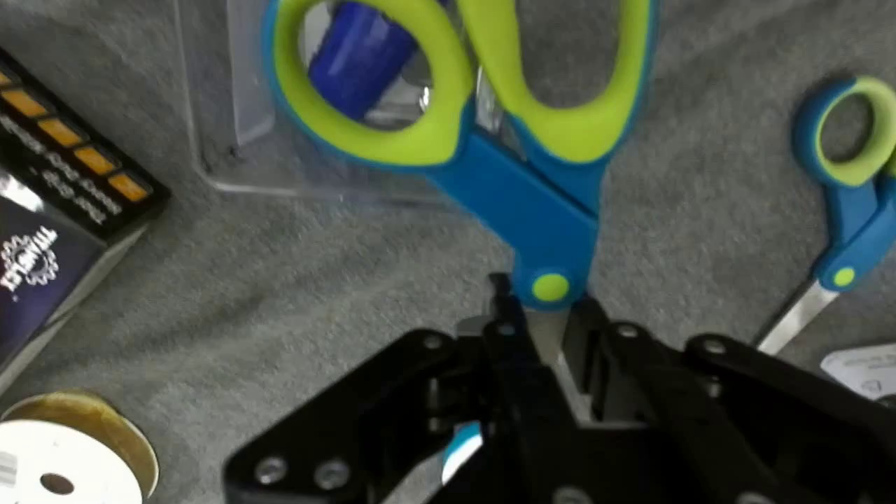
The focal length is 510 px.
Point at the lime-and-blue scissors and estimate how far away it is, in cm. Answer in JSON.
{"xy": [857, 180], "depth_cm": 23.7}
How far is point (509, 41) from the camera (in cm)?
10.9
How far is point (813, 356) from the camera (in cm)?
29.3
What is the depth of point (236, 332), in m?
0.289
